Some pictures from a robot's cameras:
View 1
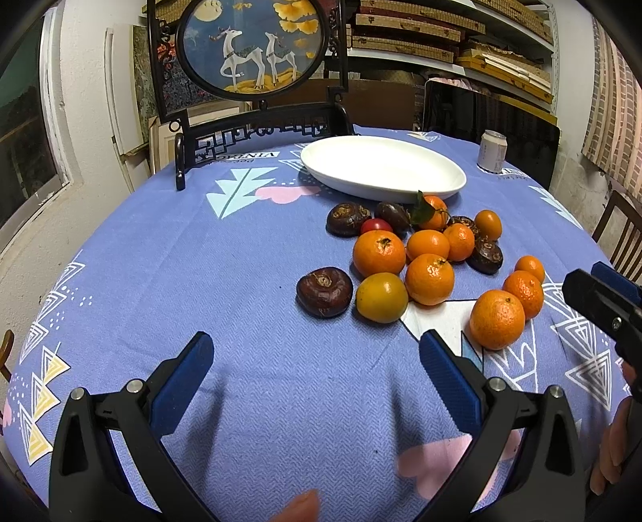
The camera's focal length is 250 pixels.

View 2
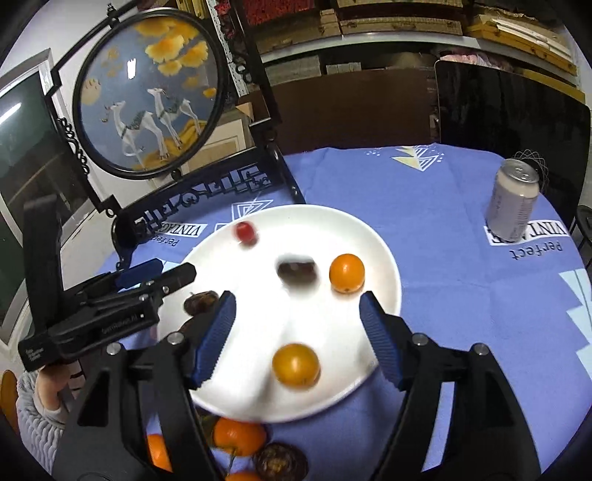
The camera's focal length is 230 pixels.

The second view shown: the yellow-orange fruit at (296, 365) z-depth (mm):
145
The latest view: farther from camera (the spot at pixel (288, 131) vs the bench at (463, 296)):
spot at pixel (288, 131)
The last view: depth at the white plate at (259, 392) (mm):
158
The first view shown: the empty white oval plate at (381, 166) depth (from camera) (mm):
385
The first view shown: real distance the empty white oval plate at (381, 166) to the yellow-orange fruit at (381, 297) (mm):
298
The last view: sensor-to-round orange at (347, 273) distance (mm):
199
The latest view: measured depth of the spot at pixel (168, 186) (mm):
357
